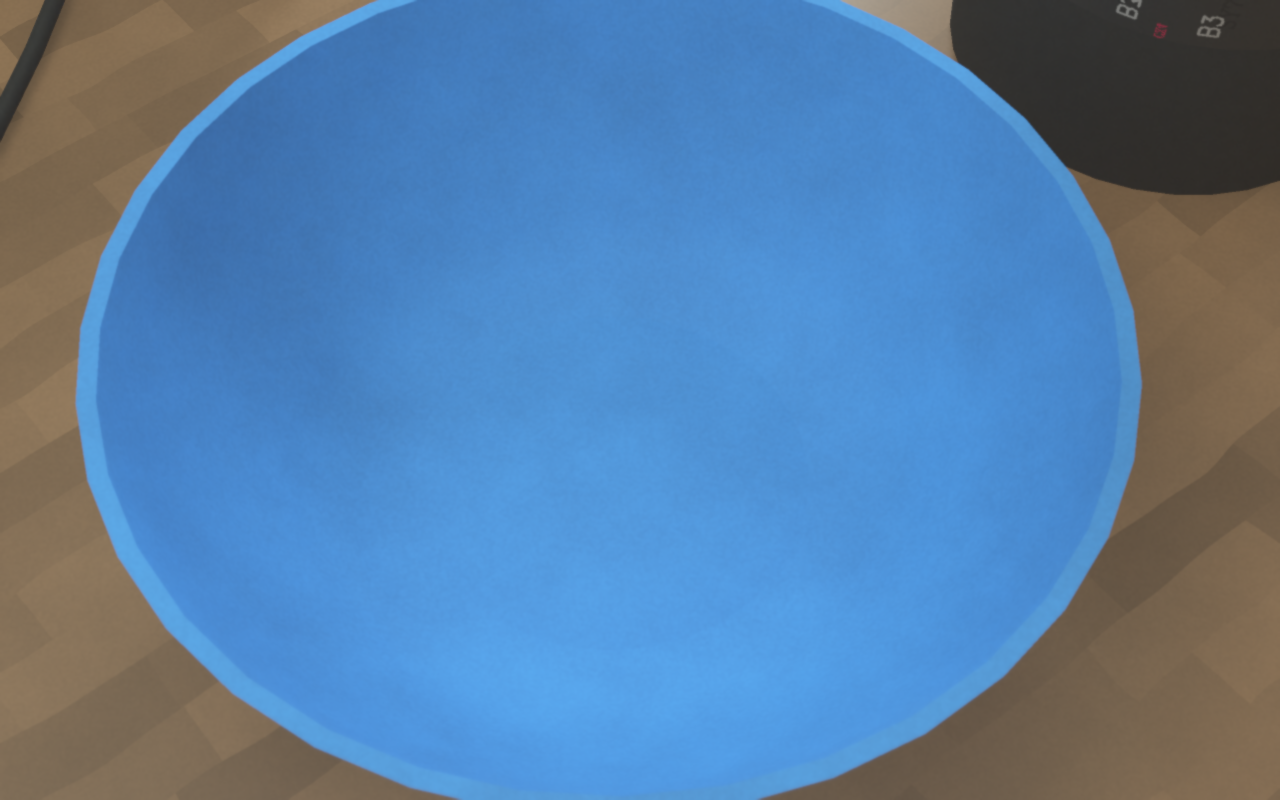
Estimate the real-world distance between point x=207, y=475 and the bowl at x=608, y=392. I need it in centimeters. Return JSON.

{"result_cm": 7.5}

Looking from the camera, how much further away is point x=1133, y=612 than point x=414, y=763 (centimeters)? Return JSON.

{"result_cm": 6.5}

Depth reading at the bowl at x=608, y=392 (centimeters)? Return JSON.

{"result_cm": 34.0}

Tell me the distance from the viewpoint to point x=207, y=475. I need it in centimeters. Return JSON.

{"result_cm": 30.3}

how far between point x=684, y=91 and point x=414, y=763
I need it in centimeters. Return JSON.

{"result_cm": 14.7}

